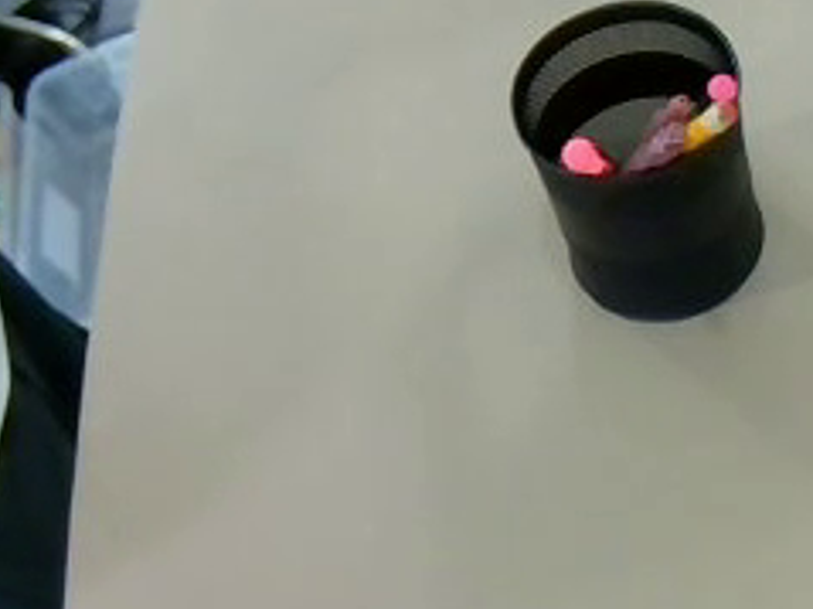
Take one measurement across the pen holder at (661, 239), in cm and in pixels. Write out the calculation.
Actual size ≈ 12.5 cm
Edge pixels: (594, 10), (710, 308)
Size in pixels = √((710 − 594)² + (308 − 10)²) = 320 px
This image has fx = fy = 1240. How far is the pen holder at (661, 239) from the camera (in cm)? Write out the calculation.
Depth = focal length × actual size / size in pixels = 1240 × 12.5 / 320 = 48.4 cm
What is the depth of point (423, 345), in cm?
51.7
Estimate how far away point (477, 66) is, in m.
0.575
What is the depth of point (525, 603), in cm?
46.1
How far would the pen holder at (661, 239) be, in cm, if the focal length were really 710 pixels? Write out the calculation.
Depth = focal length × actual size / size in pixels = 710 × 12.5 / 320 = 27.7 cm
